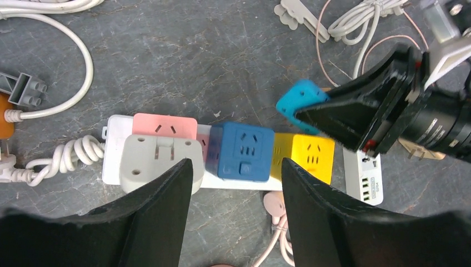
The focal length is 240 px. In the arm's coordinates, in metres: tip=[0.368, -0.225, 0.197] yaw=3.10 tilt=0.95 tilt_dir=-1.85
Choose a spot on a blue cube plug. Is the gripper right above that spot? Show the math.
Blue cube plug: at (241, 142)
Spot straight below the gripper: (194, 152)
Offset right in the picture ≈ 0.037 m
Offset up in the picture ≈ 0.014 m
Picture right, in the arm's axes = (cos(yaw), sin(yaw)) = (cos(3.10), sin(3.10)) = (-0.999, 0.042)
Picture up, in the arm's axes = (-sin(yaw), cos(yaw)) = (-0.042, -0.999)
Move = offset right × picture right + offset up × picture up = 0.037 × (-0.999, 0.042) + 0.014 × (-0.042, -0.999) = (-0.038, -0.012) m
New position = tip + move = (0.368, -0.225) + (-0.038, -0.012) = (0.330, -0.237) m
Length of the move = √((-0.038)² + (-0.012)²) = 0.040 m
Lined up (within 0.02 m)? 0.040 ≥ 0.02, so no
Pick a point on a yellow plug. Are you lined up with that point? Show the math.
Yellow plug: at (308, 149)
Spot straight below the gripper: (194, 152)
Offset right in the picture ≈ 0.120 m
Offset up in the picture ≈ 0.004 m
Picture right, in the arm's axes = (cos(yaw), sin(yaw)) = (cos(3.10), sin(3.10)) = (-0.999, 0.042)
Picture up, in the arm's axes = (-sin(yaw), cos(yaw)) = (-0.042, -0.999)
Move = offset right × picture right + offset up × picture up = 0.120 × (-0.999, 0.042) + 0.004 × (-0.042, -0.999) = (-0.120, 0.001) m
New position = tip + move = (0.368, -0.225) + (-0.120, 0.001) = (0.248, -0.224) m
Length of the move = √((-0.120)² + 0.001²) = 0.120 m
Lined up (within 0.02 m)? 0.120 ≥ 0.02, so no
